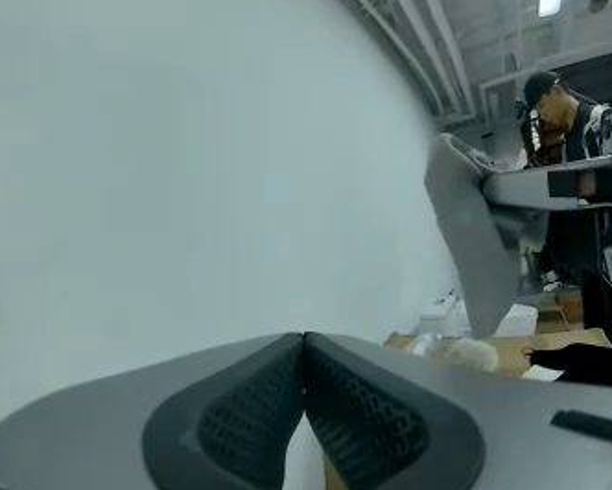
i need the depth for the spot at pixel [238, 387]
Measure in inches.

3.0 inches

i need the depth for the spot at pixel [351, 319]
Measure in inches.

39.0 inches

i need the depth for the spot at pixel [382, 151]
Measure in inches.

57.7 inches

i need the depth for the spot at pixel [358, 273]
Measure in inches.

42.6 inches

i need the depth for the spot at pixel [277, 166]
Measure in inches.

32.5 inches

